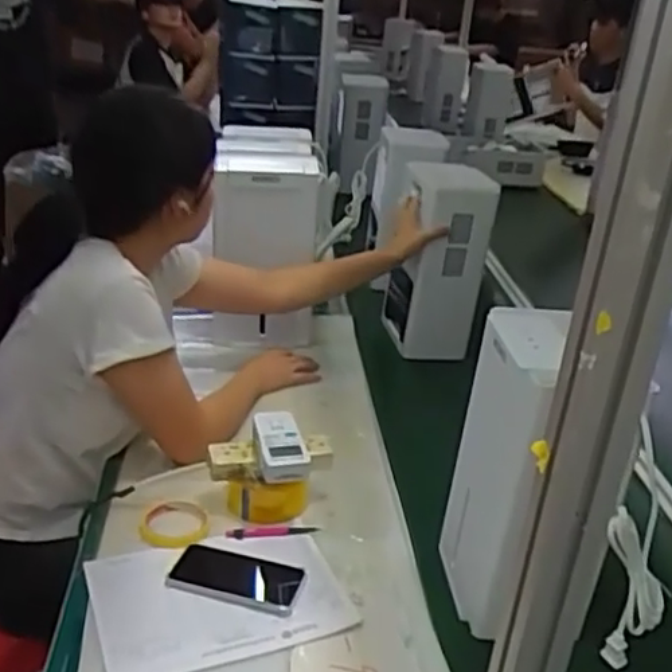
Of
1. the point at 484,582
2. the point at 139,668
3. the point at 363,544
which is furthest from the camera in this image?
the point at 363,544

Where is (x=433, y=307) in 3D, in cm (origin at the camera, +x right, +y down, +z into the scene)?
(19.5, -5.8, 163.0)

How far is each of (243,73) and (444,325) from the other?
52.92 inches

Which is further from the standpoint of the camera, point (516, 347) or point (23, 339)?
point (23, 339)

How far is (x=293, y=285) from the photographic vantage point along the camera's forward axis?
147.3 centimetres

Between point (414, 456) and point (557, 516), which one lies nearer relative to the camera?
point (557, 516)

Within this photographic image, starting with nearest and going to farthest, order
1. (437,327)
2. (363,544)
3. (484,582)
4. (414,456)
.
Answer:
1. (484,582)
2. (363,544)
3. (414,456)
4. (437,327)

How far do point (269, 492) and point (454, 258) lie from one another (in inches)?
25.49

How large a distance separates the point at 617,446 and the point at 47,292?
2.776 feet

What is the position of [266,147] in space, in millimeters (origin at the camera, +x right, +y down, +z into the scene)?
(-146, -396, 1700)

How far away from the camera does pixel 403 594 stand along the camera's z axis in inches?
39.74

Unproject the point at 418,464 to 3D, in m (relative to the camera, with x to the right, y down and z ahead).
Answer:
(0.143, 0.222, 1.403)

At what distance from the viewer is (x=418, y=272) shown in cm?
161.5

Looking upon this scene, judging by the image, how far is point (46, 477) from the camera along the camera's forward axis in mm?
1192

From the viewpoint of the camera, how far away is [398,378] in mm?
1706

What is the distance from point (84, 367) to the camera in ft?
3.54

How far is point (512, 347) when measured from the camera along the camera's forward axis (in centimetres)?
91.1

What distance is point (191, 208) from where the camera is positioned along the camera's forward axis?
1164mm

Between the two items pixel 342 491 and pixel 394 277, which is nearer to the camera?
pixel 342 491

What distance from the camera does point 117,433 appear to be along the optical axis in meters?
1.21

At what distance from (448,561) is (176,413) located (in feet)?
1.38

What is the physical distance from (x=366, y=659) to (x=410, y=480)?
1.728ft

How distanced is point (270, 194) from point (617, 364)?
1.11m
